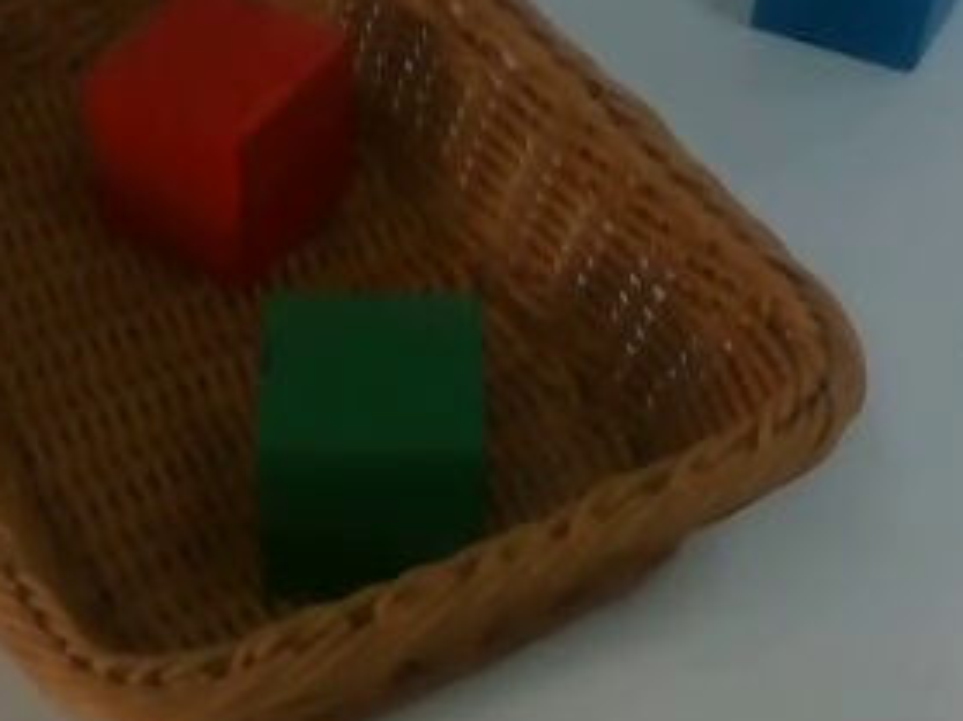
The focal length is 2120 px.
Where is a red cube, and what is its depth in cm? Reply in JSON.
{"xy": [219, 126], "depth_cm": 51.5}
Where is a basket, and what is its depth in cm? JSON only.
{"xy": [251, 715], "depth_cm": 41.1}
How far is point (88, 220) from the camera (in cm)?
57.0
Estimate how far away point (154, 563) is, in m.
0.492
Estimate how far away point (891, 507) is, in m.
0.508
